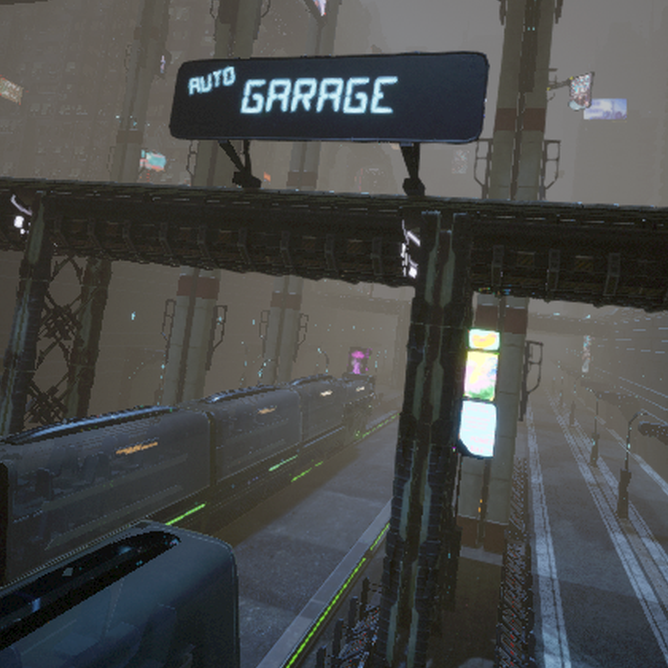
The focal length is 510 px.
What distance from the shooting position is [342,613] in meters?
18.6

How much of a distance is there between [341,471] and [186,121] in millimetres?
26762

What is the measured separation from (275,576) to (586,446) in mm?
34836

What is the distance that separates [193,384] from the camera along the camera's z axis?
1073 inches

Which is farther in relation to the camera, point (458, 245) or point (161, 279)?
point (161, 279)

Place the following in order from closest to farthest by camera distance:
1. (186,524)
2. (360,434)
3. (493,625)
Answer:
1. (493,625)
2. (186,524)
3. (360,434)

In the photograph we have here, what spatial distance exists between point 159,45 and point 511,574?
45925 millimetres

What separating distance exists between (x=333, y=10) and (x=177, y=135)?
30510mm

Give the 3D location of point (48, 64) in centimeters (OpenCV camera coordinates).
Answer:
(-3966, -3816, 7170)

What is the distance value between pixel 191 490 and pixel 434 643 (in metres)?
10.2

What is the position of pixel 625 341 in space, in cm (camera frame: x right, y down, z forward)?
(3085, 62, 5117)

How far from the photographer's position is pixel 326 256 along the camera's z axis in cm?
1381

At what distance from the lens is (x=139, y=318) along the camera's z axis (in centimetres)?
4164

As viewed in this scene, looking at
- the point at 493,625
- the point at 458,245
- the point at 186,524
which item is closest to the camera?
the point at 458,245

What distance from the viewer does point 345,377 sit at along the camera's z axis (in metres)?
38.3

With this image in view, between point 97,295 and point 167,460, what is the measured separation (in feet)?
22.4

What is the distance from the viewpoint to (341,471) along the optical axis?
34.9 meters

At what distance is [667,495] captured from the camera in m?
32.2

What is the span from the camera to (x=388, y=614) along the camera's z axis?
13.6 m

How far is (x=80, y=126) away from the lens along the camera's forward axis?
69484mm

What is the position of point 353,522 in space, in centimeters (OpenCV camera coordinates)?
(117, 920, 2668)

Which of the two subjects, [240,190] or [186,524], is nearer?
[240,190]
